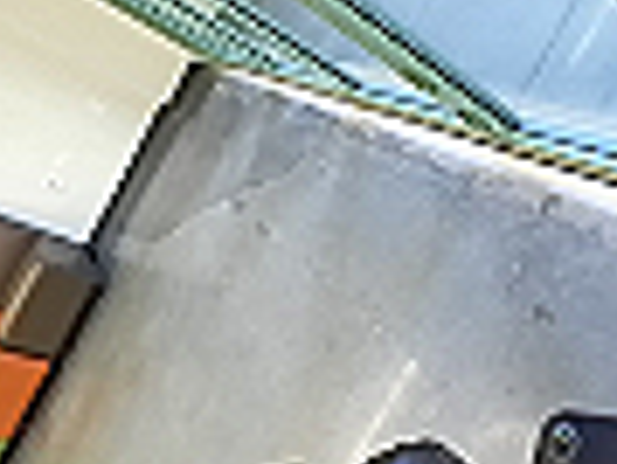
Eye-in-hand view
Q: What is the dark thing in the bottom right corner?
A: It looks like part of the gripper that the camera is mounted on.
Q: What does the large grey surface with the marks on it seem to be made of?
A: Possibly concrete or worn metal
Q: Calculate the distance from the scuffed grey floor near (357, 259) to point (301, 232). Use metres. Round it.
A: 0.4
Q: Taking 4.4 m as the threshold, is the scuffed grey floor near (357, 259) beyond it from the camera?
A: No
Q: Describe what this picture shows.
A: A blurry, tilted view of a scuffed grey surface, with a cream panel and a brown and orange item on the left, green bars and a pale blue area at the top, and dark shapes at the bottom edge.
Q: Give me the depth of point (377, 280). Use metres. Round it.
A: 1.9
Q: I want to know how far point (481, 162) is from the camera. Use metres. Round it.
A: 1.7
